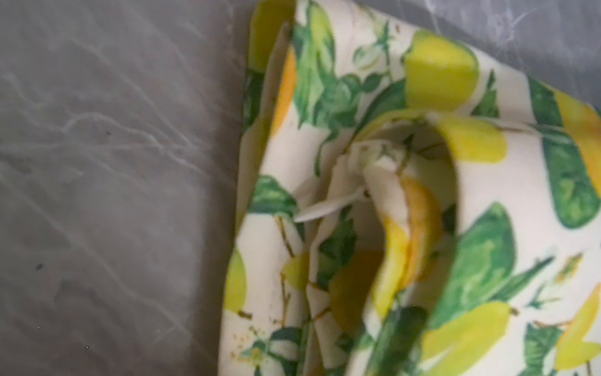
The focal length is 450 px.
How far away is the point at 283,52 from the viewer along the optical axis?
0.10m

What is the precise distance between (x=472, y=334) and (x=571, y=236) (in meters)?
0.03

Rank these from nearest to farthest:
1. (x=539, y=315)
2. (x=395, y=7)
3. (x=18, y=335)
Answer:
1. (x=18, y=335)
2. (x=539, y=315)
3. (x=395, y=7)

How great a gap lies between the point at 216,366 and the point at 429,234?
0.190ft

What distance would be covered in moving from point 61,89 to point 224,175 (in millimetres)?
37

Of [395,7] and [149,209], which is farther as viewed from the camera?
[395,7]

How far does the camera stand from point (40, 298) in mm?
84

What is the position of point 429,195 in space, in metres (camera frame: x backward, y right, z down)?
(-0.083, 0.023, 0.002)

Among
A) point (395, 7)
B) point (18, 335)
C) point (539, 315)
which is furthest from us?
point (395, 7)

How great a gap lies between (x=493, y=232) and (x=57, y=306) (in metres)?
0.09

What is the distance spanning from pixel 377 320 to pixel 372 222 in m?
0.02

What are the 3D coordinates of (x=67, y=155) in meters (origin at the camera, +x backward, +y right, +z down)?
(-0.086, -0.046, -0.006)

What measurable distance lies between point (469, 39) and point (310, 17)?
0.226ft

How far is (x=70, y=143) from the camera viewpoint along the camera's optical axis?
3.41 inches

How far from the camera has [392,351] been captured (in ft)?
0.28

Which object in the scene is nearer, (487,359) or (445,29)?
(487,359)

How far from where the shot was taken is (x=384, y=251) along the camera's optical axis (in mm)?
87

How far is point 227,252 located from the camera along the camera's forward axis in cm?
10.4

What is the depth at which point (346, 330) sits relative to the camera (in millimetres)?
90

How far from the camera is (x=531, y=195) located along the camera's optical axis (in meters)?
0.09

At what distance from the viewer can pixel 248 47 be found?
0.341ft

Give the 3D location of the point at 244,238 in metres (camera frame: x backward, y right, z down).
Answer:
(-0.093, -0.012, 0.010)

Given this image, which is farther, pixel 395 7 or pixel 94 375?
pixel 395 7
